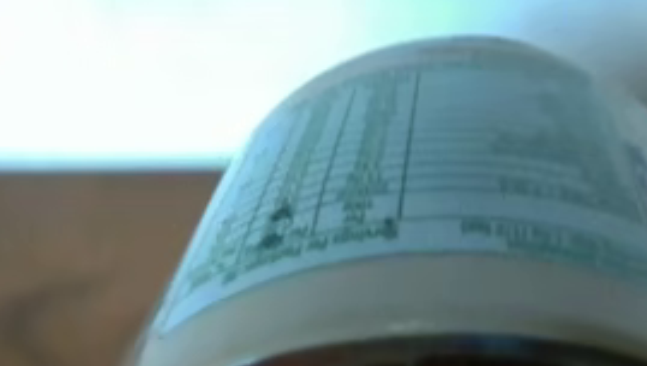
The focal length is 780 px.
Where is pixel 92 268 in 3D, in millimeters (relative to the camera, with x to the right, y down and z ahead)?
(-132, 50, 478)

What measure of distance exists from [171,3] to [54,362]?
217mm

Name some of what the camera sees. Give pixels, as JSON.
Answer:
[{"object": "bottle", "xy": [465, 220]}]

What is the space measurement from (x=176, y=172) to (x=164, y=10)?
15.4 centimetres

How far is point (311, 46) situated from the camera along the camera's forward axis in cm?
36.7

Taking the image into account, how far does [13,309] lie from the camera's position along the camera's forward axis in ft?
1.565

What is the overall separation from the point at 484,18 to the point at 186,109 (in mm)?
179

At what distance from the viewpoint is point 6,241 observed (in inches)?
19.79

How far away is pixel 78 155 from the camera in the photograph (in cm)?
50.2

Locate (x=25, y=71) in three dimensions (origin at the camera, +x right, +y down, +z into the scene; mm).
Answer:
(-151, -57, 427)

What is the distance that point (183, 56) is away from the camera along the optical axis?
39.1cm

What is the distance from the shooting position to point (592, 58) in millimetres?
342

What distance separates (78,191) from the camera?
20.07 inches

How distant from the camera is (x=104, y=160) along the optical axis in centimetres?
50.3
